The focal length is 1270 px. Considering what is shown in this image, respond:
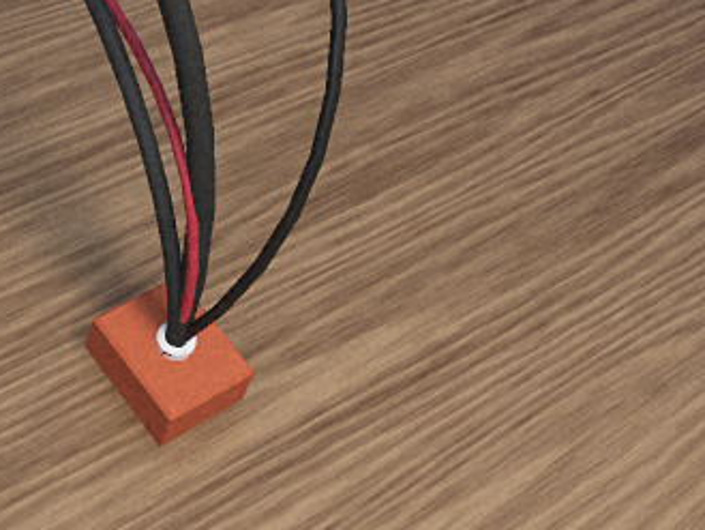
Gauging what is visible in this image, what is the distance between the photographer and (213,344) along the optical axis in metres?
0.614

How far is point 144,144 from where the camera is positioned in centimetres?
53.0

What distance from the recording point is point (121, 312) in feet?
1.996

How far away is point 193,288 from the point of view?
568 mm

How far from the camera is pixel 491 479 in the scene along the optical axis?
0.657 meters

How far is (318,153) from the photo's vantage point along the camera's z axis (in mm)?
499
